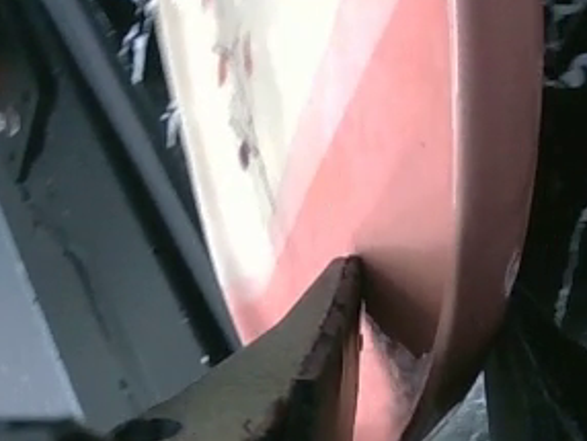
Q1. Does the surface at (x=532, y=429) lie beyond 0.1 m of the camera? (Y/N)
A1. N.

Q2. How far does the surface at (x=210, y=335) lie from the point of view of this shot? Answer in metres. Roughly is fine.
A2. 0.31 m.

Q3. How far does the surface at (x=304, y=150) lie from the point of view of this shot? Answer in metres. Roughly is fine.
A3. 0.18 m.

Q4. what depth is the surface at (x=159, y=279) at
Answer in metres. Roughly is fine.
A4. 0.33 m.

